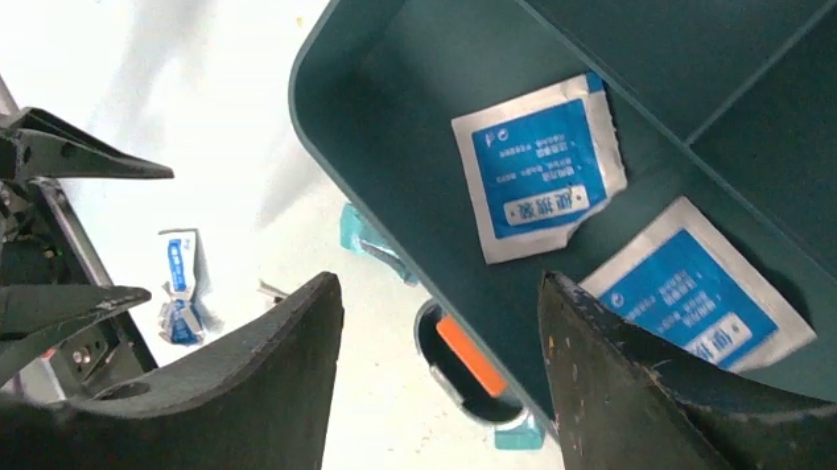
Which direction and how far sideways to align the fingertips with the dark teal compartment tray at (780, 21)? Round it.
Answer: right 8 cm
Distance from the jaw tips to the dark teal compartment tray along the approach axis? Round it.
Answer: ~4 cm
